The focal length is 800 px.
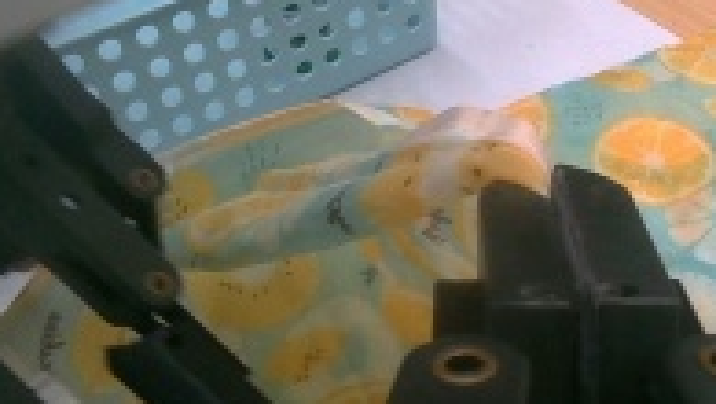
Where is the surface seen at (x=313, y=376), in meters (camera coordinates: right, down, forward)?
(-0.013, 0.055, 0.258)

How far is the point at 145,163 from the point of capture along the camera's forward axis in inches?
7.09

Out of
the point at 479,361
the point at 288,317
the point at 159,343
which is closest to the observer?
the point at 479,361

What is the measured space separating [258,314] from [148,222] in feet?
0.305

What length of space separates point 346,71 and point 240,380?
0.226 m

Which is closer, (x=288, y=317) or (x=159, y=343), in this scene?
(x=159, y=343)

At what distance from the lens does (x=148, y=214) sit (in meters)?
0.179

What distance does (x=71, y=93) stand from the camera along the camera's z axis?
0.174m

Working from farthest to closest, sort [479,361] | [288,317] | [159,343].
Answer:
[288,317], [159,343], [479,361]

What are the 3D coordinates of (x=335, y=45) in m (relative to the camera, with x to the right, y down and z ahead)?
(-0.009, -0.070, 0.364)

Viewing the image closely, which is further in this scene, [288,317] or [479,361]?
[288,317]

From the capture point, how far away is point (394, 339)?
0.253 metres

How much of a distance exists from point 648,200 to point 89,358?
0.682 feet

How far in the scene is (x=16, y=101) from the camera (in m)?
0.174

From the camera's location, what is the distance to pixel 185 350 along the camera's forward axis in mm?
169

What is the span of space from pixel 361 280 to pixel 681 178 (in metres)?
0.144

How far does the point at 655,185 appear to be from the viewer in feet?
1.023

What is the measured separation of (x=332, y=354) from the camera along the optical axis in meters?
0.260

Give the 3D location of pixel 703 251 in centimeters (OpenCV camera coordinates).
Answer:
(13.0, 1.9, 28.5)

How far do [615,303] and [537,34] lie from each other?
0.340m

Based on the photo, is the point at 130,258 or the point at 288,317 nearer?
the point at 130,258

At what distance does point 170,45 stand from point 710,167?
22.2 cm

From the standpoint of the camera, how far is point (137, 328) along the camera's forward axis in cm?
17.1
